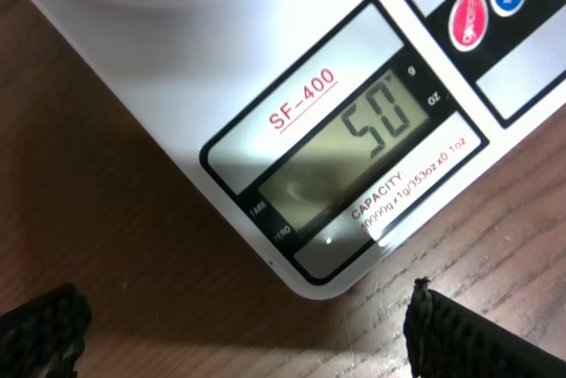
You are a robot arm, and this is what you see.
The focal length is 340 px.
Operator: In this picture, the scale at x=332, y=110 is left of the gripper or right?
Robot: I'm going with right.
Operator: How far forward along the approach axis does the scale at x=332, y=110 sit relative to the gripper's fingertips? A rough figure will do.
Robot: The scale at x=332, y=110 is 3 centimetres ahead.
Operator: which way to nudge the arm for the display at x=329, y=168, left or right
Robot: For the display at x=329, y=168, it's right.
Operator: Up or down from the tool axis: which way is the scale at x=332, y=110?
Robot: In the gripper's frame, the vertical direction toward the scale at x=332, y=110 is up.
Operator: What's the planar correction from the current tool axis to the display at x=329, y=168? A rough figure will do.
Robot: The gripper should go 2 centimetres right and 3 centimetres up.
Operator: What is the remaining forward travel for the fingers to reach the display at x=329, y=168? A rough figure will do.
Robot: That'd be 2 centimetres.
